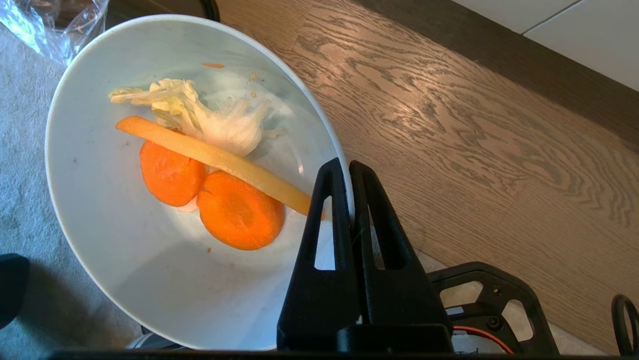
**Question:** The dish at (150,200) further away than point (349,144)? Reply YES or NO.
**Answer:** NO

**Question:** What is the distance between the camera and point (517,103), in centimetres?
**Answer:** About 71.2 cm from the camera.

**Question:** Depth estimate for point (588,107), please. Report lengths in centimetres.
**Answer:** The depth is 69.5 cm.

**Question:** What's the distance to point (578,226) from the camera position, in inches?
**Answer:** That's 29.3 in.

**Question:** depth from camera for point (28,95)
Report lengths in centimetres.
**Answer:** Looks like 86.4 cm.

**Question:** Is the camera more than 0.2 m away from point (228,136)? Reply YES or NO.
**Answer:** NO

